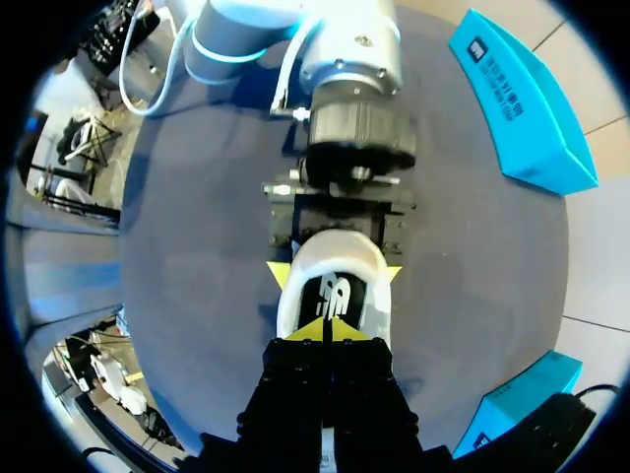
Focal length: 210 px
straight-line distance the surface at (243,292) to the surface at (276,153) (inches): 7
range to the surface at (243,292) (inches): 9
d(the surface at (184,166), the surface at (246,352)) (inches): 10
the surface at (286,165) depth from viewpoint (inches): 9
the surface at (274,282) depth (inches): 9
